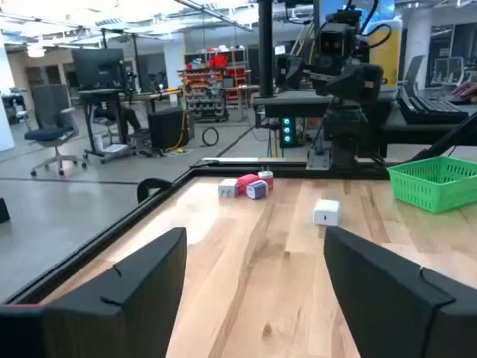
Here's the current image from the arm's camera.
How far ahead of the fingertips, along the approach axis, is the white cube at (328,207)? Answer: 38.0 cm
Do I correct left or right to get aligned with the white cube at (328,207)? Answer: right
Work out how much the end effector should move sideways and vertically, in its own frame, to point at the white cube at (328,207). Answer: right: 15.0 cm; down: 16.1 cm
